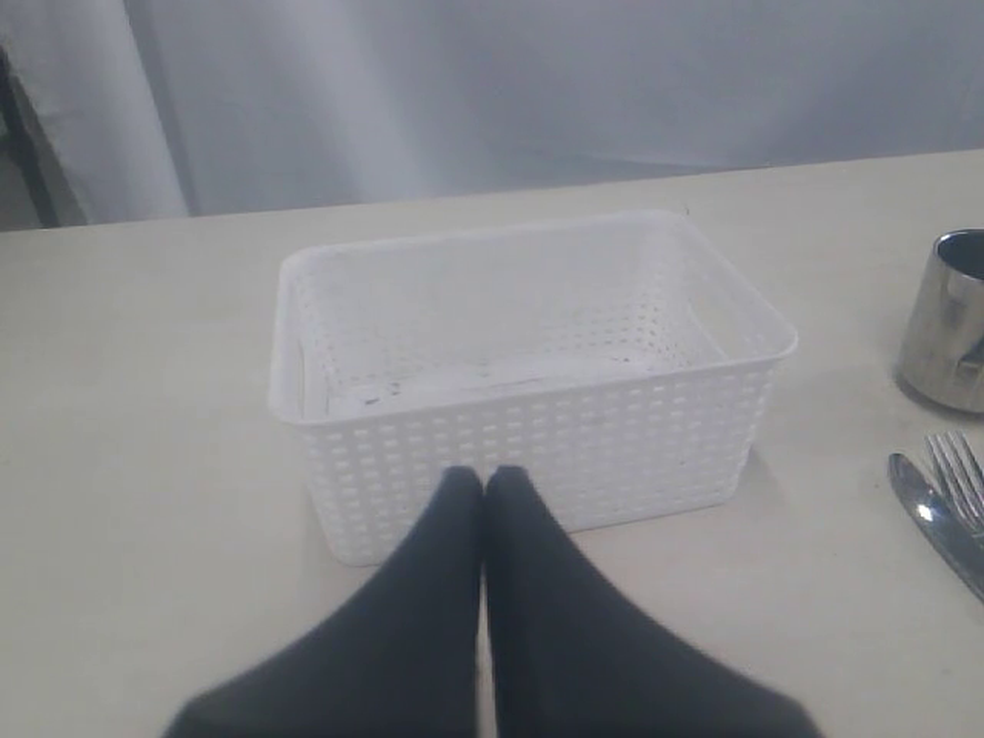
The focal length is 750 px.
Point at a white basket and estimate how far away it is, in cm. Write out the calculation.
Location: (523, 446)
Edges: (273, 414), (788, 356)
Size in pixels = √((788 − 273)² + (414 − 356)²) = 518 px
Real size ≈ 20.0 cm
Distance from the camera = focal length × real size / size in pixels = 750 × 20.0 / 518 = 29.0 cm
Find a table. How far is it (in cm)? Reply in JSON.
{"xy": [140, 463], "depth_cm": 40.7}
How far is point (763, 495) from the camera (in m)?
0.362
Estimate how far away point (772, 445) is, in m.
0.390
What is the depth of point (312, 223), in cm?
65.9
